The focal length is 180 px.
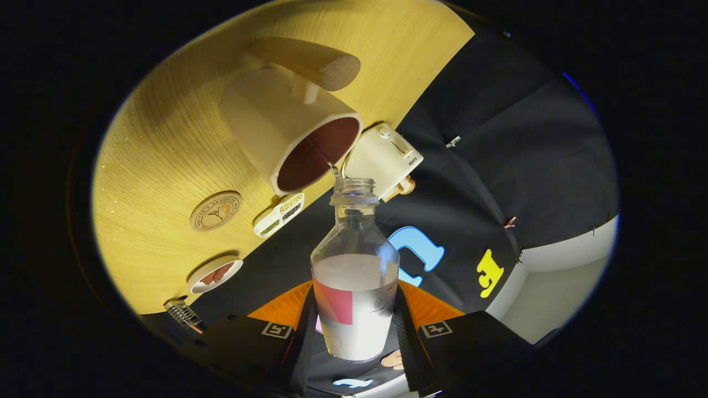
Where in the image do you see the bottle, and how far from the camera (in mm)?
(354, 277), 94 mm

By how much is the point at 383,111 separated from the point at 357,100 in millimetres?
143

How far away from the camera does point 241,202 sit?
0.237 metres

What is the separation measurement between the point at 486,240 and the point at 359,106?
1150mm

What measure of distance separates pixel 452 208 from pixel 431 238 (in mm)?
253

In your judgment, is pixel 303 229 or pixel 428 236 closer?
pixel 303 229

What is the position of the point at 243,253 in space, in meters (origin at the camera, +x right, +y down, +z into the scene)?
(-0.295, 0.138, 0.378)

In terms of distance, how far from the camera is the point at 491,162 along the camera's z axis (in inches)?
34.42

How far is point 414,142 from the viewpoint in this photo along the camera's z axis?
0.954 m

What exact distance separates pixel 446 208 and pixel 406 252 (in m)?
0.368

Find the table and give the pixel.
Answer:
(154, 166)

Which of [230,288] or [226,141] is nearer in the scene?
[226,141]

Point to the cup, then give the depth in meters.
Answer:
(293, 138), 0.067 meters

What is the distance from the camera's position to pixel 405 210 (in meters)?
0.827

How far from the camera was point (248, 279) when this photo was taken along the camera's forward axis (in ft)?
1.833

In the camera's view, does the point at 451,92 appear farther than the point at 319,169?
Yes

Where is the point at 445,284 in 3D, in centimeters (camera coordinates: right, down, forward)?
(44.8, 47.0, 78.1)

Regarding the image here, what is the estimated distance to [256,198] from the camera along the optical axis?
27.2 centimetres

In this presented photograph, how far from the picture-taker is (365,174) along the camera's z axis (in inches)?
19.53

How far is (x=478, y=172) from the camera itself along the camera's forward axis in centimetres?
98.7
